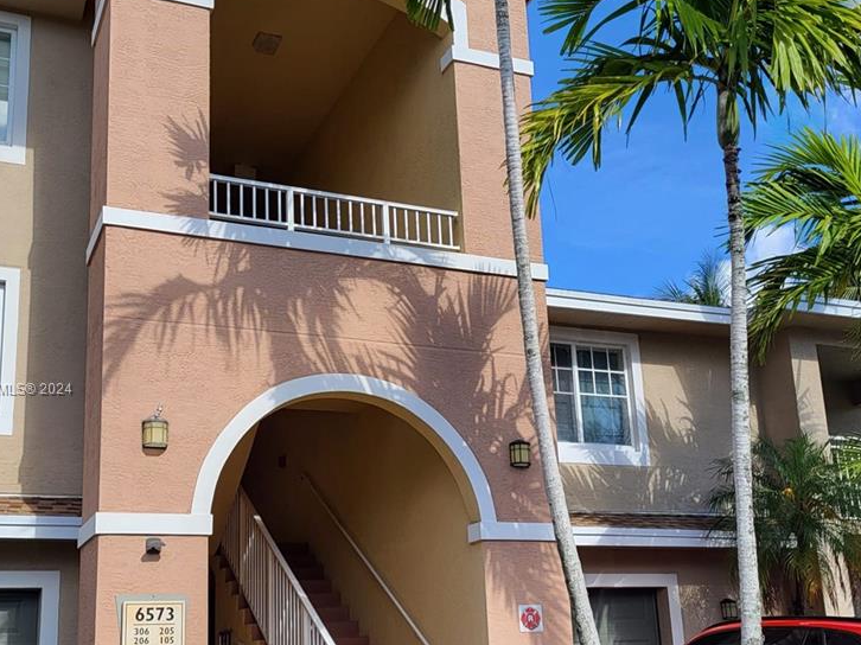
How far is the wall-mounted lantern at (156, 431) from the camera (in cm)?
873.4
